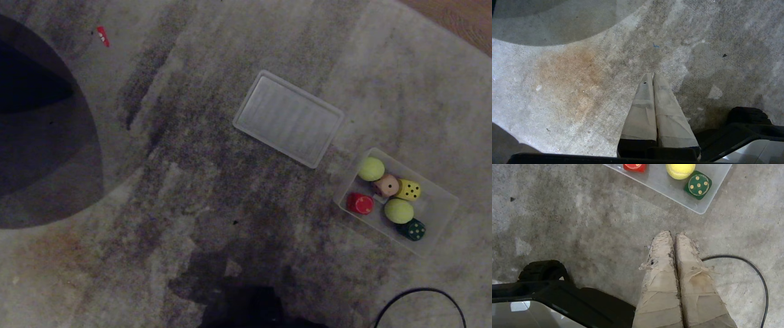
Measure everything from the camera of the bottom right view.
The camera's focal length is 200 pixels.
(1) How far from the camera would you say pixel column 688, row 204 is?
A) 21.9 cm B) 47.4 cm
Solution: B) 47.4 cm
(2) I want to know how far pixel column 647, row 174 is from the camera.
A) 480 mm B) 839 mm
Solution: A) 480 mm
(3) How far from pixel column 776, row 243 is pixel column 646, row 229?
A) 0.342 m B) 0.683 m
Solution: A) 0.342 m
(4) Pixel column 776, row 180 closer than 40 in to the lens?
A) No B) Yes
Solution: B) Yes
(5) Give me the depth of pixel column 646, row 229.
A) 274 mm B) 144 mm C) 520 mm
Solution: C) 520 mm
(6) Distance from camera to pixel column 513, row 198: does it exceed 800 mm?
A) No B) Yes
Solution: A) No
